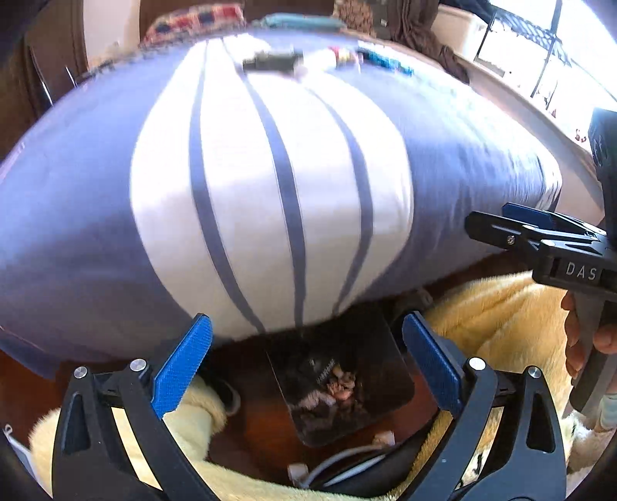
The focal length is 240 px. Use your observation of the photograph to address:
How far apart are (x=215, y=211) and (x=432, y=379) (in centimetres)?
14.1

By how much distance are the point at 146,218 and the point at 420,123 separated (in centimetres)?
24.1

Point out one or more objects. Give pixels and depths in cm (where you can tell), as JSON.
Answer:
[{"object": "white cable", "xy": [340, 455]}, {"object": "bed", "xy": [270, 174], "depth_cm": 14.0}, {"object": "yellow fleecy blanket", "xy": [501, 316], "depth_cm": 28.9}]

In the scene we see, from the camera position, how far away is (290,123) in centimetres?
15.4

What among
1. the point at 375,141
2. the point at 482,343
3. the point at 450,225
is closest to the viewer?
the point at 375,141

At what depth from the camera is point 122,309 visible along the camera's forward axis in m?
0.141

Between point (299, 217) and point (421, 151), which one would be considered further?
point (421, 151)

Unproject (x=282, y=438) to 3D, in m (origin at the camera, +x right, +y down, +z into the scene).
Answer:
(-0.062, 0.434, 0.411)

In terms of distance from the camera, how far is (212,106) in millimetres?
165

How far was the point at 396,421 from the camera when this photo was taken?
442 mm

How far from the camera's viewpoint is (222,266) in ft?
0.502

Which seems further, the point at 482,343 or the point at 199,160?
the point at 482,343

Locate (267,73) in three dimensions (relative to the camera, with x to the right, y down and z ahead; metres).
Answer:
(-0.053, -0.220, 0.236)

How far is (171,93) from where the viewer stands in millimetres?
194

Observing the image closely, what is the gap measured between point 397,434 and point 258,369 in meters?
0.386

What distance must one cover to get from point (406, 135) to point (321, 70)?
7.16 inches

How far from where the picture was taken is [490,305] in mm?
320

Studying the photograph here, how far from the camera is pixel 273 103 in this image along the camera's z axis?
17.0cm
